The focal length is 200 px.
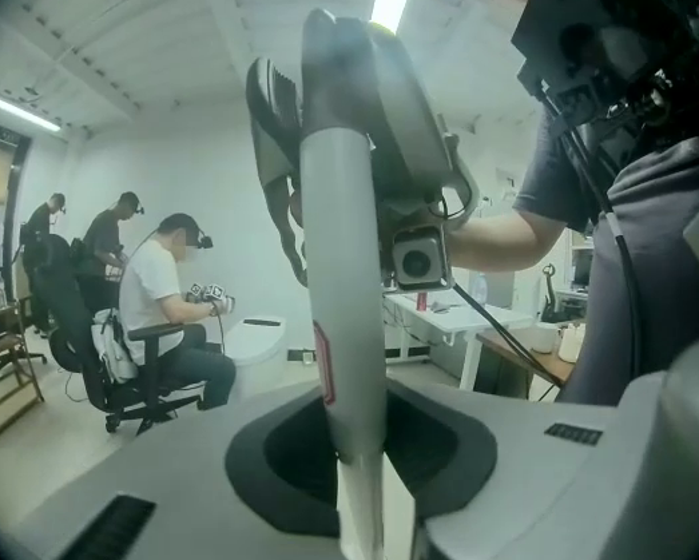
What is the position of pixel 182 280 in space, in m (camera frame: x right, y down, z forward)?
(-1.718, 0.017, 1.736)

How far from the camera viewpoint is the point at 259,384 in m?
1.170

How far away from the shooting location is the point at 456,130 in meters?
1.947

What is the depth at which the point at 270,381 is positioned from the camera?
4.086 feet

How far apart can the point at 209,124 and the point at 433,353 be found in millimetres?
3450

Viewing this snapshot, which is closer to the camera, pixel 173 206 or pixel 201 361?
pixel 201 361

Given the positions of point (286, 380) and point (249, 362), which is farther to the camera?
point (286, 380)

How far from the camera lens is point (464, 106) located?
1.715m

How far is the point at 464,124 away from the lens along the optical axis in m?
1.957

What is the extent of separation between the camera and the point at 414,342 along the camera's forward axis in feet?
6.510

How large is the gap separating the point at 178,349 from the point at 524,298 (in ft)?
10.600

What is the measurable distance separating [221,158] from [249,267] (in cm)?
118.5

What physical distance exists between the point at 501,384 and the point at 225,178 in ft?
9.407

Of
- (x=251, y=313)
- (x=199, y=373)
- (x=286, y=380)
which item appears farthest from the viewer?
(x=251, y=313)

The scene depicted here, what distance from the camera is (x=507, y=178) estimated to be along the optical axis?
6.002 ft

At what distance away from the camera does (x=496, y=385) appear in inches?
41.30

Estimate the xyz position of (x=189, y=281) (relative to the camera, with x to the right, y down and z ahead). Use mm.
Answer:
(-1631, 29, 1745)
